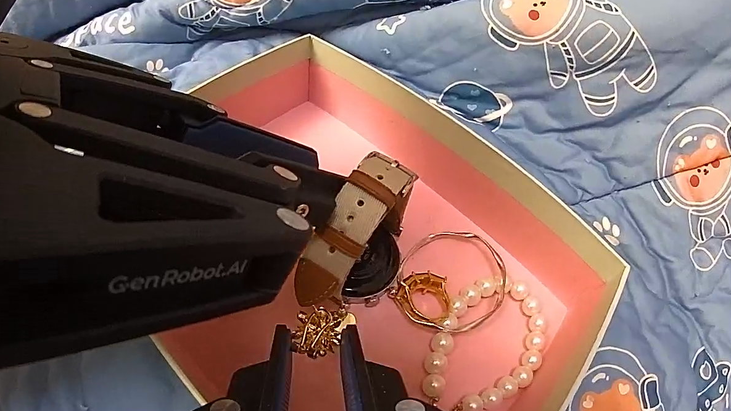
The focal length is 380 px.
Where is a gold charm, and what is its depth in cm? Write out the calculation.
Location: (319, 334)
Edges: (323, 308), (323, 356)
Size in the image = 356 - 308 = 48 px
Real size: about 1.7 cm
Distance = focal length * real size / size in the image = 380 * 1.7 / 48 = 13.5 cm
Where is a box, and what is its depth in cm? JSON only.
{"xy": [309, 91], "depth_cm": 22.2}
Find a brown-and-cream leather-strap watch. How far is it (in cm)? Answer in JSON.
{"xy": [374, 194], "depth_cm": 12.3}
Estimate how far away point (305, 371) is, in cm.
14.8
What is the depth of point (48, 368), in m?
0.135
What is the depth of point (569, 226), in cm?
13.7
